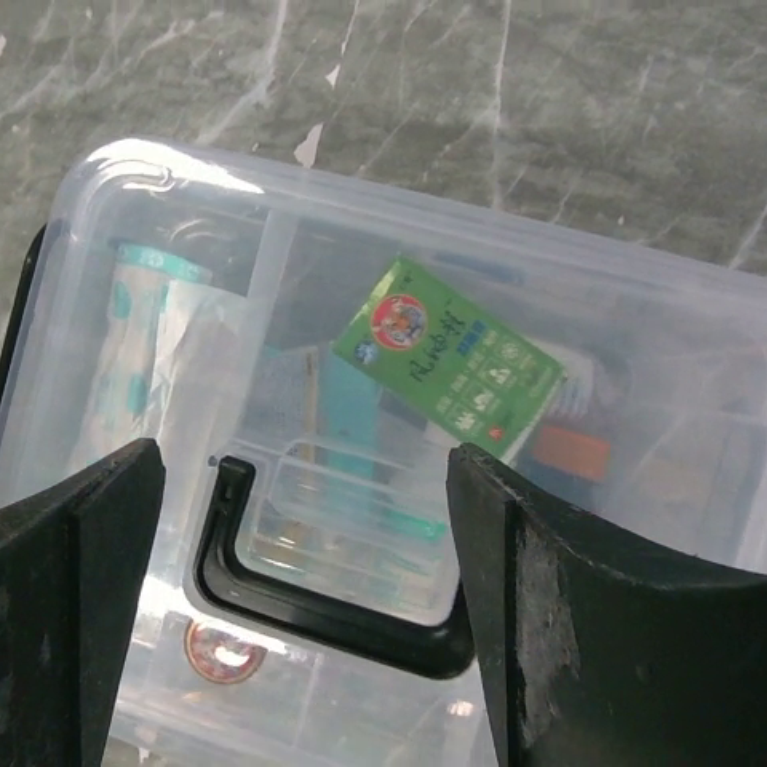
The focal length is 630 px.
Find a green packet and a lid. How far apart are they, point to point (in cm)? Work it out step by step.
Green packet: pixel (421, 339), depth ≈ 17.2 cm
Lid: pixel (205, 278), depth ≈ 17.8 cm
Gap in the image plane ≈ 6.3 cm
Depth gap = 17.8 − 17.2 = 0.6 cm
Straight-line distance = √(gap in the image plane² + depth gap²) = √(6.3² + 0.6²) = 6.3 cm
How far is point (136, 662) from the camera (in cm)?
18.7
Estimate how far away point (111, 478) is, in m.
0.12
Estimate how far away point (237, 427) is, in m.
0.17
